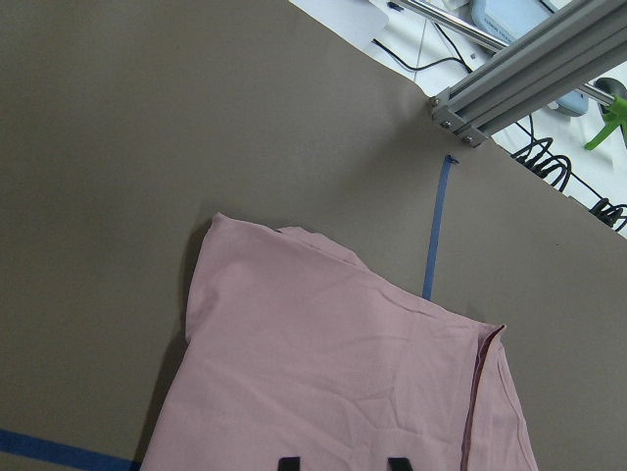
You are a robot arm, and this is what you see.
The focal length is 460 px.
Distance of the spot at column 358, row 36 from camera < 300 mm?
No.
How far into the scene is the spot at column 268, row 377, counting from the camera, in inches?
12.5 in.
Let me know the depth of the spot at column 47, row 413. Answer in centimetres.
25.0 cm.
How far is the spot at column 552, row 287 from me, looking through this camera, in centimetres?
51.6 cm.
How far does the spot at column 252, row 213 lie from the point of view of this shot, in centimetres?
35.1 cm.
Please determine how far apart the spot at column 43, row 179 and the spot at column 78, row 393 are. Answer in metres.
0.132 m.
